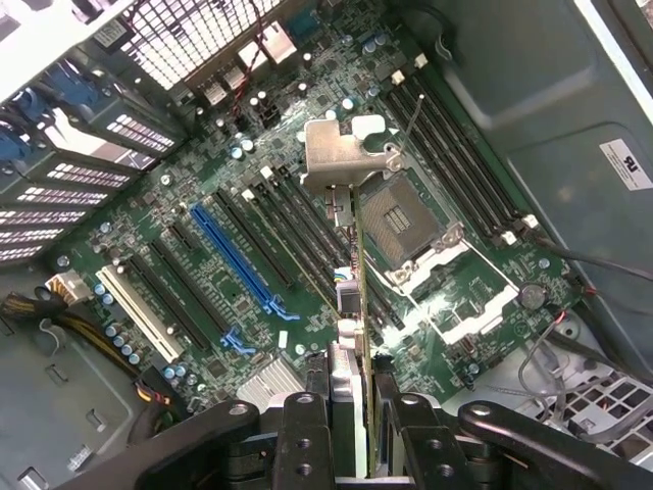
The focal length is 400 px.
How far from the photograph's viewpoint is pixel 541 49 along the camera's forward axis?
8.12 inches

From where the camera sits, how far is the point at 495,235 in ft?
1.002

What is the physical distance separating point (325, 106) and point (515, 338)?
0.236m

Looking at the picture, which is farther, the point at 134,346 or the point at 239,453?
the point at 134,346

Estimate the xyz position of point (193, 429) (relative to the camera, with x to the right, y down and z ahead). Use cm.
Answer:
(-3.0, 4.1, 9.2)

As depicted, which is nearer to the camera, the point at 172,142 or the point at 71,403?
the point at 71,403

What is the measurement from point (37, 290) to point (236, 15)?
9.09 inches

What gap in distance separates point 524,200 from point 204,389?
0.951 feet

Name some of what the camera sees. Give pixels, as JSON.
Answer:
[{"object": "motherboard", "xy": [490, 277]}, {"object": "gpu", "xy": [346, 153]}]

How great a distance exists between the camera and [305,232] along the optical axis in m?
0.307

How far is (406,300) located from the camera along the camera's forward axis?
31.4 centimetres

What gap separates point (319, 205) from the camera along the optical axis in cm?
30.6

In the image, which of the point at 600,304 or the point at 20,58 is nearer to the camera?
the point at 20,58

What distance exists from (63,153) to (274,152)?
0.140 metres

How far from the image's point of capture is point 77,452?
0.228 m

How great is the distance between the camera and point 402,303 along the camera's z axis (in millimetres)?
314

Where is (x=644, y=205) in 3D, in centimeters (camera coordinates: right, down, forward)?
(16.9, -2.4, 21.1)

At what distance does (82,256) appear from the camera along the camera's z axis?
0.302m
